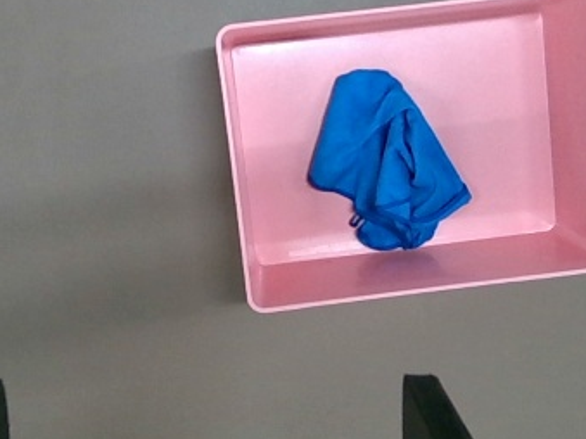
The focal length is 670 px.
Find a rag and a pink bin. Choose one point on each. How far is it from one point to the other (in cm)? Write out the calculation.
Rag: at (386, 163), depth ≈ 59.9 cm
Pink bin: at (583, 146), depth ≈ 59.2 cm
Offset in the image plane ≈ 17.5 cm
Depth offset = 59.9 - 59.2 = 0.7 cm
Distance = sqrt(offset in the image plane^2 + depth offset^2) = sqrt(17.5^2 + 0.7^2) = 17.5 cm
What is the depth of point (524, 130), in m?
0.645
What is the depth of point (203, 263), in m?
0.657
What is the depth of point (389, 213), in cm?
60.9
